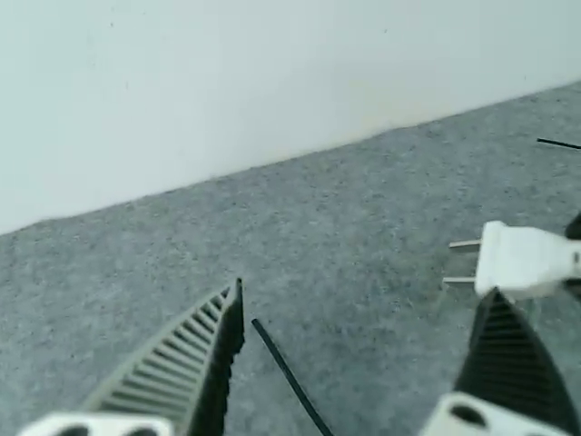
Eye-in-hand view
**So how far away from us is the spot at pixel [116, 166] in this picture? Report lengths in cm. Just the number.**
36.9

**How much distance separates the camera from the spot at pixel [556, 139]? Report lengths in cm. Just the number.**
39.2

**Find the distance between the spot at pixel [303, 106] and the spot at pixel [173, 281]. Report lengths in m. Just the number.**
0.206

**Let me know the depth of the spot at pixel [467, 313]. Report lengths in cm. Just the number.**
29.9

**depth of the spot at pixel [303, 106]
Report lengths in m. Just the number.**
0.402

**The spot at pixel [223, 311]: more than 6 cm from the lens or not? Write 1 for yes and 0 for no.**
1

